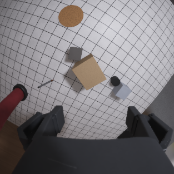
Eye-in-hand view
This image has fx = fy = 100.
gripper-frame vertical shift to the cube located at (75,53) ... Up: 0.102m.
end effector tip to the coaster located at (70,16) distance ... 0.350m.
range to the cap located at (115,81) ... 0.388m.
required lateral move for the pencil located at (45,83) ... Left.
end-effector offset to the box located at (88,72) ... Left: 0.021m; up: 0.041m; forward: 0.183m.
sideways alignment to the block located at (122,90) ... Right: 0.107m.
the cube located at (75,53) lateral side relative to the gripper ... Left.
